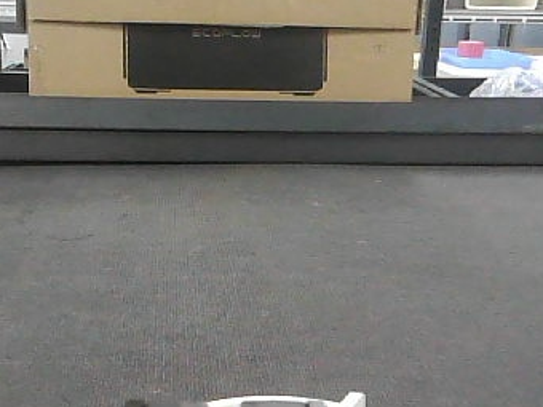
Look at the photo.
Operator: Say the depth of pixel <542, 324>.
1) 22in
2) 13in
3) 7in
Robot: 1
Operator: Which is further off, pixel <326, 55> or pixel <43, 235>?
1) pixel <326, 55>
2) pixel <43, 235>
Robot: 1
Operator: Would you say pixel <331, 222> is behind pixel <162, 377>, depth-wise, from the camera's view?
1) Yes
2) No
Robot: 1
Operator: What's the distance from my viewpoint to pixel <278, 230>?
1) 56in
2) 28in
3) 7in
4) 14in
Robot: 2
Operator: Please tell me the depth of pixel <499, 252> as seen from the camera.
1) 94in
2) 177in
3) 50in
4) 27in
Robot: 4
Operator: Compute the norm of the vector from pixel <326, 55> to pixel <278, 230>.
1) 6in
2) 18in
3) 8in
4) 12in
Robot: 4
